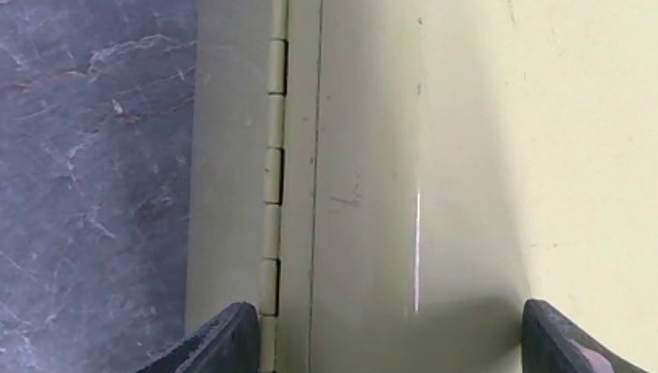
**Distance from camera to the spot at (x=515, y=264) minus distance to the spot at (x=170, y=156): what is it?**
approximately -7 inches

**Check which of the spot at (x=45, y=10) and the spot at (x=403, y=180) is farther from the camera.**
the spot at (x=45, y=10)

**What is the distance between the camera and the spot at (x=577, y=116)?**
approximately 6 inches

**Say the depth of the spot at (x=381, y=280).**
approximately 5 inches

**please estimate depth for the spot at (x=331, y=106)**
approximately 6 inches

